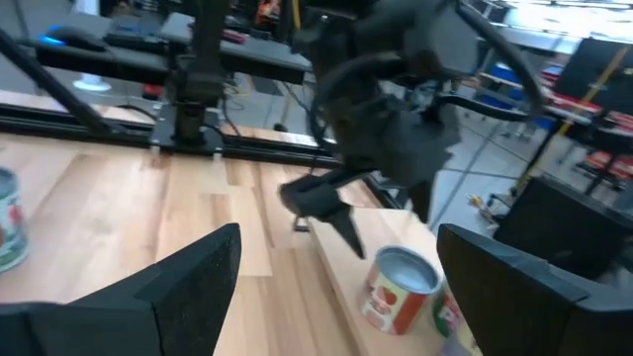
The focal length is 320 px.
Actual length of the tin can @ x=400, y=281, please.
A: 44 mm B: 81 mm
B: 81 mm
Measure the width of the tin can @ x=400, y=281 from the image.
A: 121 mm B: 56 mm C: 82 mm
B: 56 mm
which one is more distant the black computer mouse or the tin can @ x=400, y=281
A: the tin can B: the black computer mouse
B: the black computer mouse
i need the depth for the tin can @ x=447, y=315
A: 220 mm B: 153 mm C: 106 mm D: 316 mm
D: 316 mm
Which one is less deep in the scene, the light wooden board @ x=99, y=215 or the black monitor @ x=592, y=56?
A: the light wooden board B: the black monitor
A: the light wooden board
